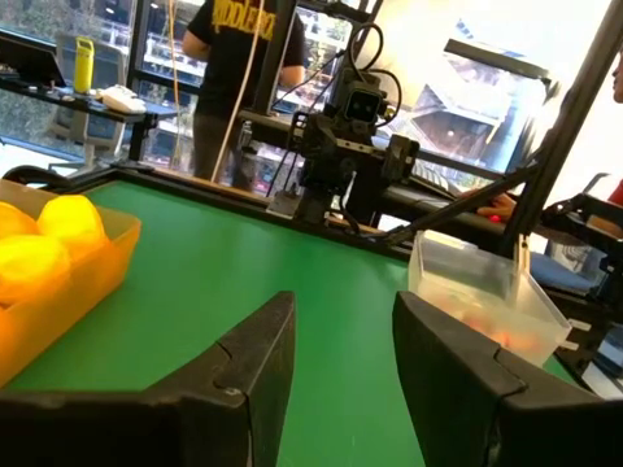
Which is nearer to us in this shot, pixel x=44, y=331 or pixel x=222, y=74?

Pixel x=44, y=331, I think.

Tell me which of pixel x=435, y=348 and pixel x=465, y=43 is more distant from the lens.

Pixel x=465, y=43 is further away.

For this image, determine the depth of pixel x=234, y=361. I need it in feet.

Approximately 0.2 feet.

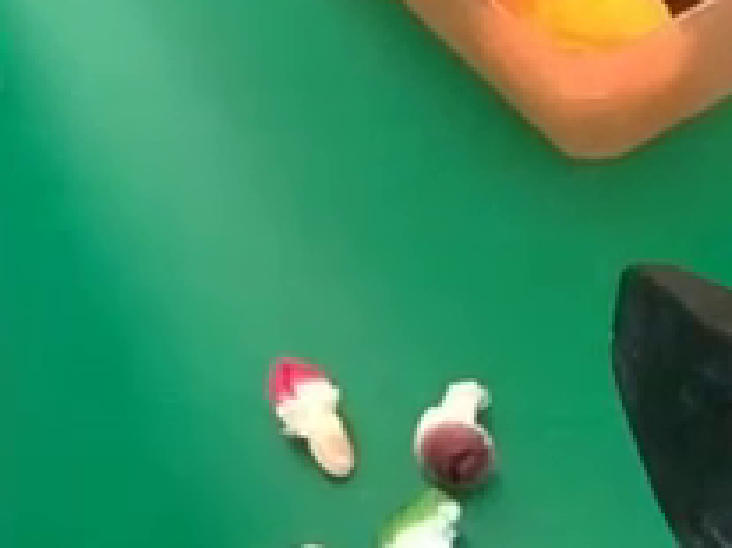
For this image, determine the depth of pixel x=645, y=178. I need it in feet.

Approximately 1.5 feet.

